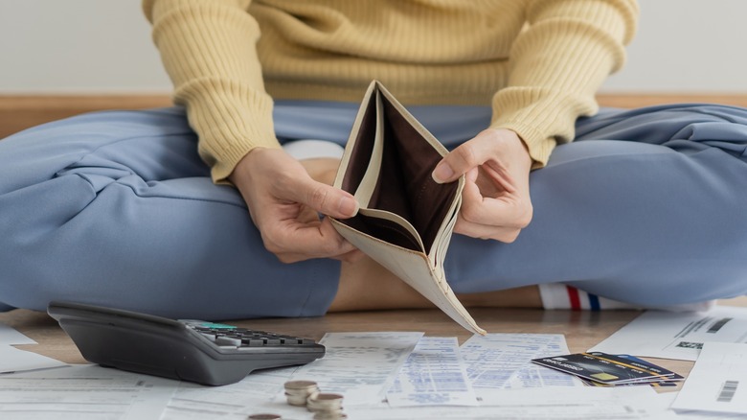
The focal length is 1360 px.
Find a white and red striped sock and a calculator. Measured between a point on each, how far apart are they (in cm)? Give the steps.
White and red striped sock: pixel (599, 302), depth ≈ 120.8 cm
Calculator: pixel (177, 345), depth ≈ 89.2 cm
Offset in the image plane ≈ 33.0 cm
Depth offset = 120.8 - 89.2 = 31.6 cm
Distance = √(offset in the image plane² + depth offset²) = √(33.0² + 31.6²) = 45.7 cm
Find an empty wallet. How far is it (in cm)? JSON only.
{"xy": [401, 199], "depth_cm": 106.9}
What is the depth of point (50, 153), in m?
1.095
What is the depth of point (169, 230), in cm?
108.0
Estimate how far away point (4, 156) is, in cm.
109.6
